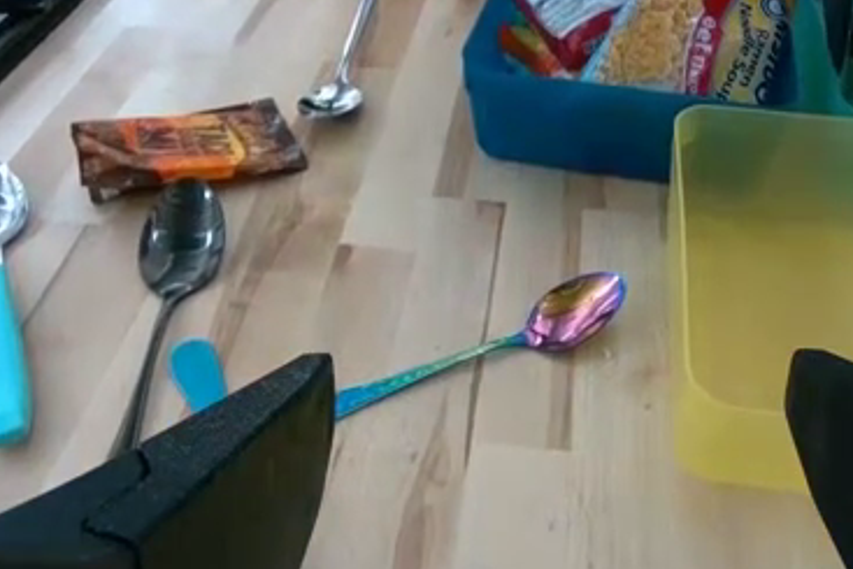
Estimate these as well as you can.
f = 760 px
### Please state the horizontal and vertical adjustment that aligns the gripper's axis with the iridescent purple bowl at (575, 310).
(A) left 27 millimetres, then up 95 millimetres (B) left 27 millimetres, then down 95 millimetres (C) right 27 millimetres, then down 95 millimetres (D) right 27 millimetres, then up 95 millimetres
C

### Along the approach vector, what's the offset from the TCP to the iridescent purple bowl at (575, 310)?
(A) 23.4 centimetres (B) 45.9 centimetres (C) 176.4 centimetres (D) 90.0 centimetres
A

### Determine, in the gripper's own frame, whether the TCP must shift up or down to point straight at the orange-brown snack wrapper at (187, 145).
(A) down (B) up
A

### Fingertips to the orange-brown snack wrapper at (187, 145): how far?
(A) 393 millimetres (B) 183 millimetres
A

